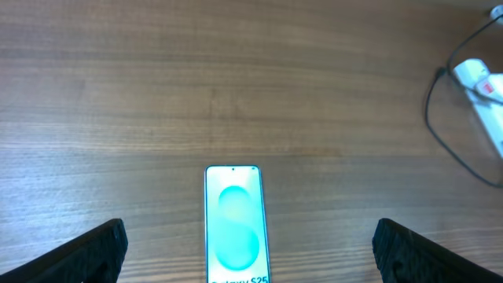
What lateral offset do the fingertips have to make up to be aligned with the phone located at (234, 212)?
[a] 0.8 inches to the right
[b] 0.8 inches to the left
[b] 0.8 inches to the left

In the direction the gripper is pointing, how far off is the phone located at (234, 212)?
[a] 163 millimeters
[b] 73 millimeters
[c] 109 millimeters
[a] 163 millimeters

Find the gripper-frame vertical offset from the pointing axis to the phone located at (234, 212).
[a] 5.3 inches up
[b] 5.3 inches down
[b] 5.3 inches down

